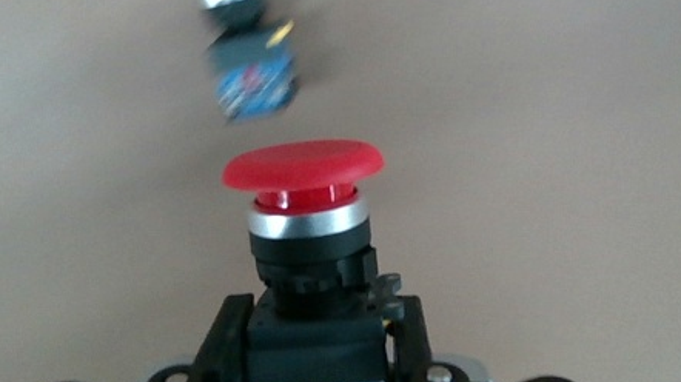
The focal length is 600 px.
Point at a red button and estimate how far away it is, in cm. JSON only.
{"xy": [298, 176], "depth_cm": 14.2}
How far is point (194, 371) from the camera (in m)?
0.12
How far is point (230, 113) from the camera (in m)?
0.31
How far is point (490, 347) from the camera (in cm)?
37.2
